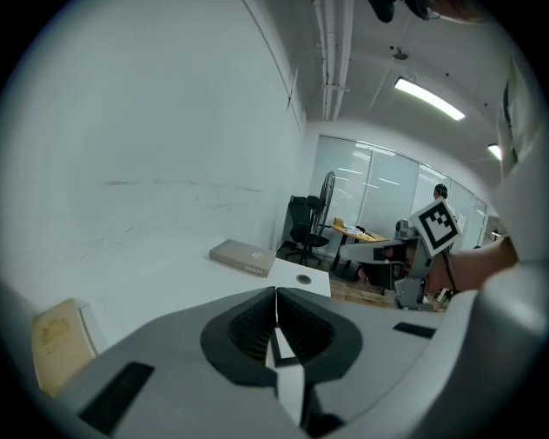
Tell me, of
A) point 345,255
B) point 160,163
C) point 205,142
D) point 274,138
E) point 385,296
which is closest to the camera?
point 345,255

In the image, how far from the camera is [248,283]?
0.441 m

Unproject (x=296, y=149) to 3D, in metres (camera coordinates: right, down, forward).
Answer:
(0.373, -1.189, 2.045)

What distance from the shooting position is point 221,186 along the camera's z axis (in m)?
0.634

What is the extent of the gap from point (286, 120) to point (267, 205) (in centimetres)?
99.7

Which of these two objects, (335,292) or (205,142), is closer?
(205,142)

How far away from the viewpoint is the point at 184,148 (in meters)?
0.388

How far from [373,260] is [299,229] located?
1971 mm

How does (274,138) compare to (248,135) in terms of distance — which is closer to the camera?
(248,135)

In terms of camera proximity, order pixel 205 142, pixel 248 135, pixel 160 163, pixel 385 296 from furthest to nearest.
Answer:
pixel 385 296 > pixel 248 135 > pixel 205 142 > pixel 160 163

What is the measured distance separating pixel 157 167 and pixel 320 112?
316.8 cm

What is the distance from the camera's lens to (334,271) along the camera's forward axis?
201.6 cm

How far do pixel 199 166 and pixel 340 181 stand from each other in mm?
2591

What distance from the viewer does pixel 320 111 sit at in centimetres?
225.0

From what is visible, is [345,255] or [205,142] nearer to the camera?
[345,255]

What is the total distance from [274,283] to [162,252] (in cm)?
43.3

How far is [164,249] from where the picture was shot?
0.394 m

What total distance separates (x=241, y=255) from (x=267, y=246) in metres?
1.161

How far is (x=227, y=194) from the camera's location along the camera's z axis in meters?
0.696

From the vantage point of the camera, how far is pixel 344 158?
231.6 centimetres

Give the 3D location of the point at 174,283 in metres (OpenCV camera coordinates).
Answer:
(-0.331, 0.212, 0.345)

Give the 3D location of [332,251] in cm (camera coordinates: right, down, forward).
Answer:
(122.1, 68.0, 260.2)

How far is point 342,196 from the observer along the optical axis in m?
2.440
